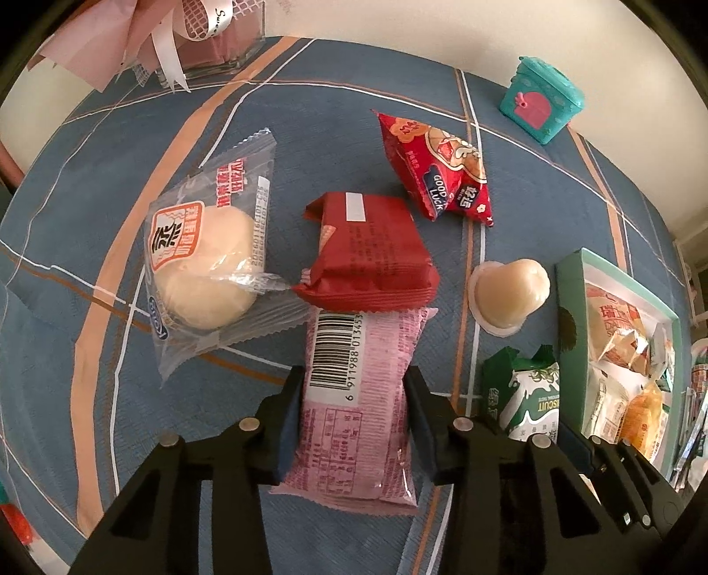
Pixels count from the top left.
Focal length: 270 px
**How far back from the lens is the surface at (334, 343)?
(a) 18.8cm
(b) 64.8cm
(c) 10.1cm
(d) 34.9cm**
c

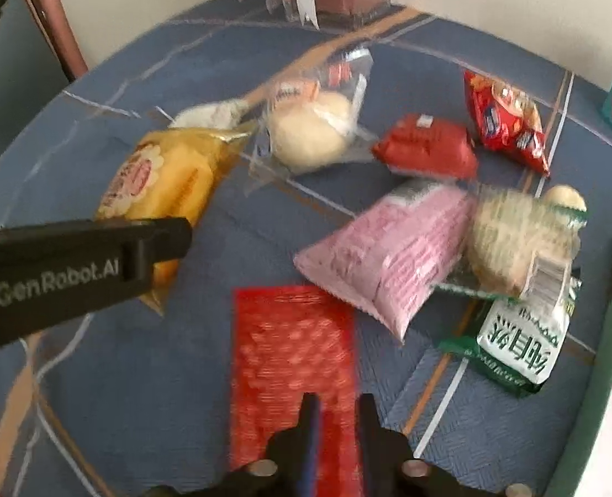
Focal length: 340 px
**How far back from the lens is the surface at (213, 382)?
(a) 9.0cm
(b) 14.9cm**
b

